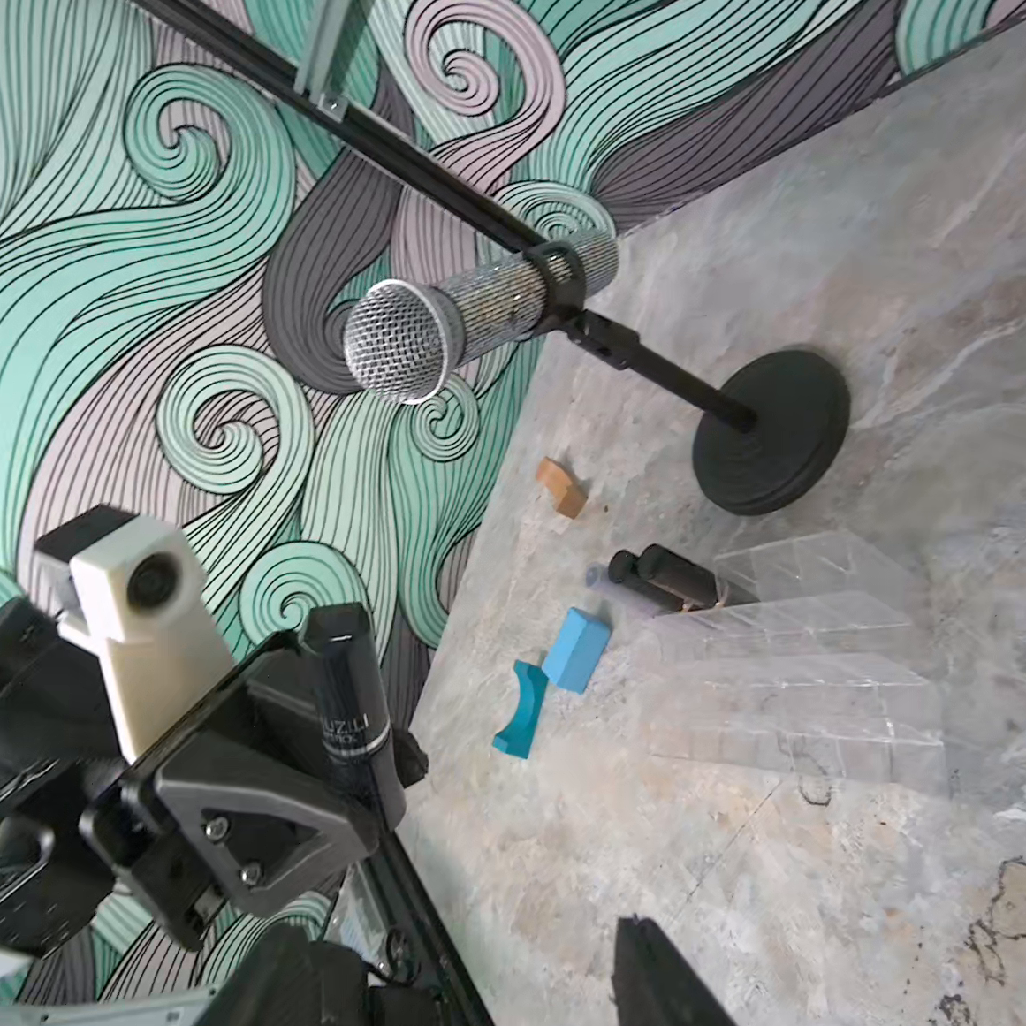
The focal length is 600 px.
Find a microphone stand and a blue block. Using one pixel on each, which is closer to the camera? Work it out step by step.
Microphone stand: at (775, 422), depth ≈ 38.2 cm
Blue block: at (581, 643), depth ≈ 46.9 cm
Comparison: 38.2 < 46.9
Closer: microphone stand
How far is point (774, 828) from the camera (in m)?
0.32
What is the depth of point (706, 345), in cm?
46.5
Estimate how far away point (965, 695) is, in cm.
26.4
